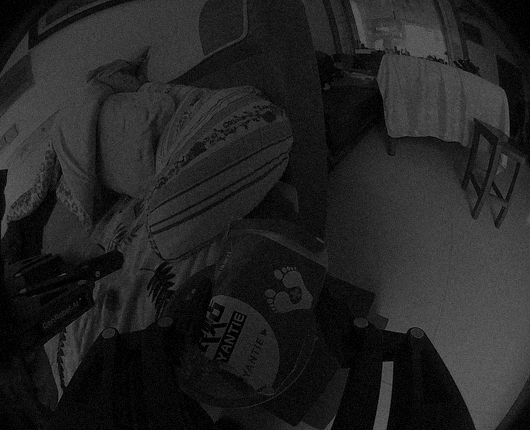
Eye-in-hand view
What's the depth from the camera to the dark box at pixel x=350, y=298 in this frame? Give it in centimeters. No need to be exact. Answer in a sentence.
Along the camera's viewing axis, the dark box at pixel x=350, y=298 is 38 cm out.
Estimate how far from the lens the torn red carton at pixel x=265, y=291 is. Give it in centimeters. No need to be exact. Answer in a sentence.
From where the picture was taken, the torn red carton at pixel x=265, y=291 is about 9 cm away.
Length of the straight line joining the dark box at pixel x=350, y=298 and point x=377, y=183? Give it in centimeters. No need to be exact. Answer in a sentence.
The vector from the dark box at pixel x=350, y=298 to point x=377, y=183 has a length of 91 cm.
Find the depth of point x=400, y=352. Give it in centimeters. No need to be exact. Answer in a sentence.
From the look of it, point x=400, y=352 is 6 cm from the camera.
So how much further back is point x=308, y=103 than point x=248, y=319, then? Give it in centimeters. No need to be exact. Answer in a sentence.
Compared with point x=248, y=319, point x=308, y=103 is farther from the lens by 34 cm.
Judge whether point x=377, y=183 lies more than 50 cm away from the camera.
Yes
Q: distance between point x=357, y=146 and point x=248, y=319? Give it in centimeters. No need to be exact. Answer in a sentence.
Between point x=357, y=146 and point x=248, y=319, the distance is 166 cm.
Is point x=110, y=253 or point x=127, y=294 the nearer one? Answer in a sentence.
Looking at point x=110, y=253 and point x=127, y=294, what sits nearer the lens is point x=110, y=253.
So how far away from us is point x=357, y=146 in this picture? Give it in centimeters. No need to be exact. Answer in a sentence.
The depth of point x=357, y=146 is 139 cm.
